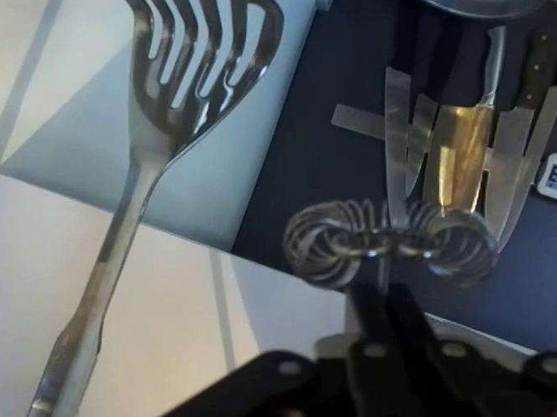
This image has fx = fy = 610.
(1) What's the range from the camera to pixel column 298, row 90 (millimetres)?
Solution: about 988 millimetres
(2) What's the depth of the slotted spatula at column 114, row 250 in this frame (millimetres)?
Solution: about 257 millimetres
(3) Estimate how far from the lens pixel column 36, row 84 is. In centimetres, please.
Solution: about 35.7 centimetres
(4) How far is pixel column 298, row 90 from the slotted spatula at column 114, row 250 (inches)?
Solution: about 30.2 inches
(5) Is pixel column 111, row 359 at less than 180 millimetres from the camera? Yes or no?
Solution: no
